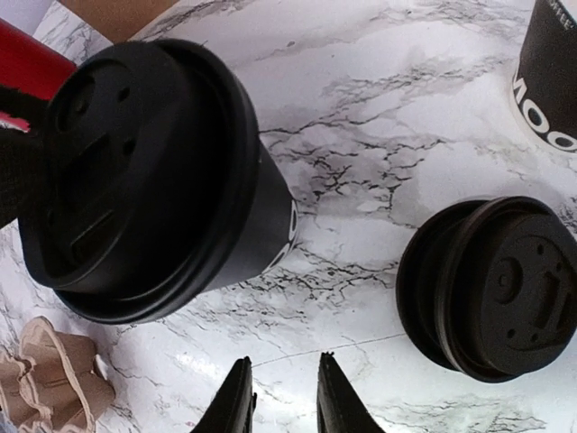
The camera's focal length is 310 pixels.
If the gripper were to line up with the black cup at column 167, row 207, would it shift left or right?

left

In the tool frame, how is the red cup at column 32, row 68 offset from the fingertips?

left: 26.8 centimeters, then up: 12.6 centimeters, then forward: 22.0 centimeters

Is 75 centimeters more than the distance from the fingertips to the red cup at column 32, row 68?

yes

